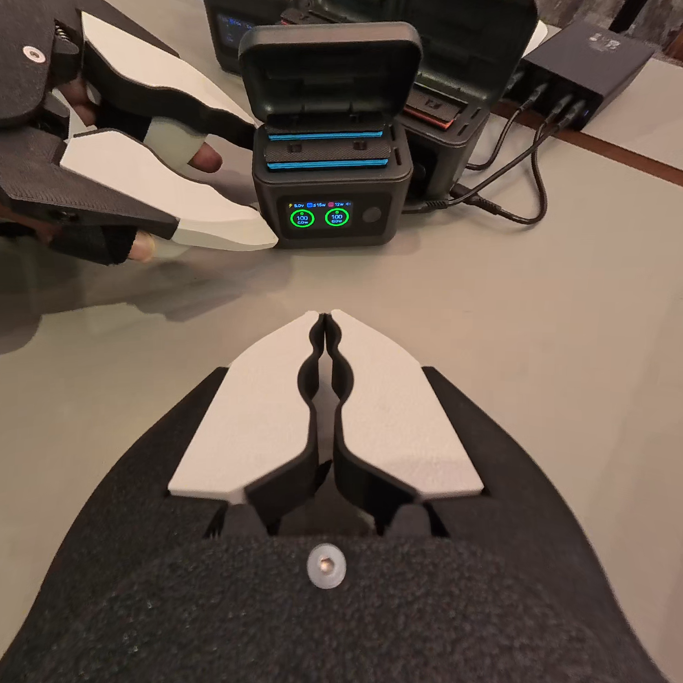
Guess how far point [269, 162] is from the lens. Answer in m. 0.14 m
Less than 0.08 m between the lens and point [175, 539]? Yep
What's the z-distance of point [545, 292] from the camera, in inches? 8 in
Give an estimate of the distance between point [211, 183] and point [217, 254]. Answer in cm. 6 cm
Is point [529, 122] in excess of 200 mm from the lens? Yep
